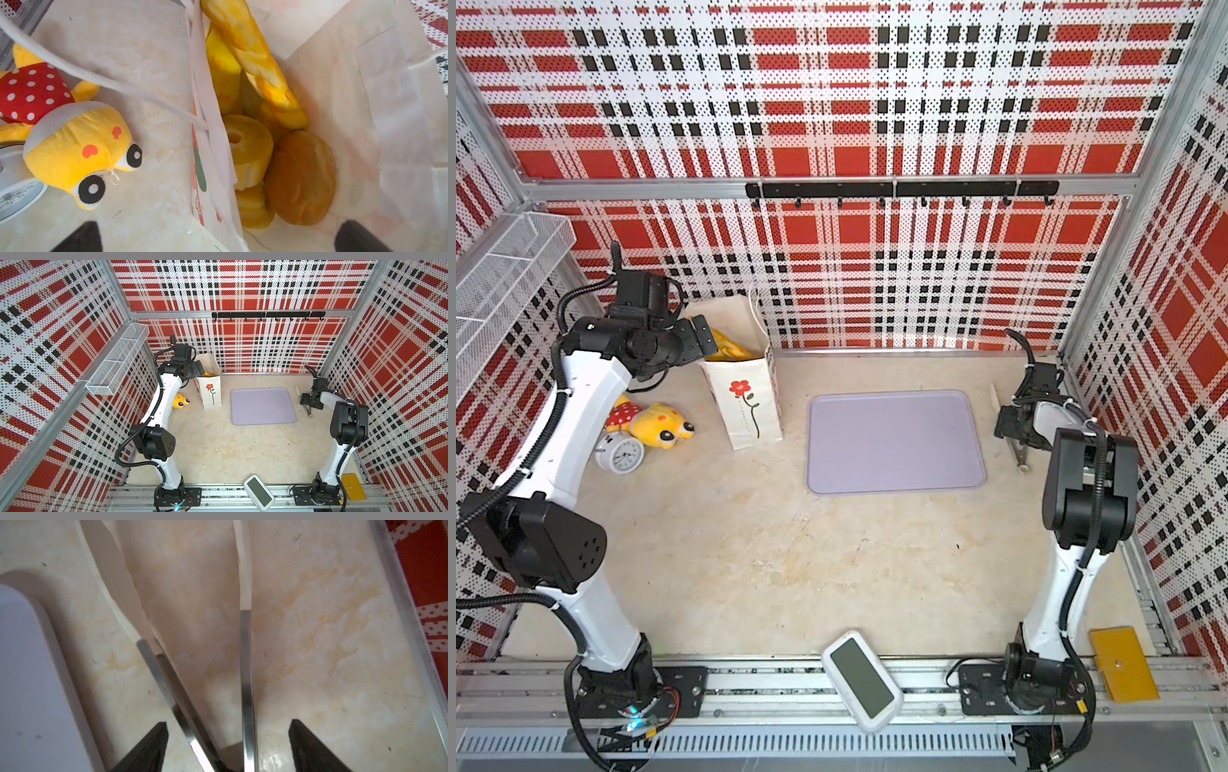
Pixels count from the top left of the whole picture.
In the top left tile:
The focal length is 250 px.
the glossy golden fake bread at pixel (247, 145) lateral side relative to the gripper - right
finger-to-twisted stick at pixel (243, 38) gap - 14 cm
finger-to-yellow plush toy at pixel (76, 145) gap - 24 cm
required lateral move for the round brown bun at pixel (301, 179) - right
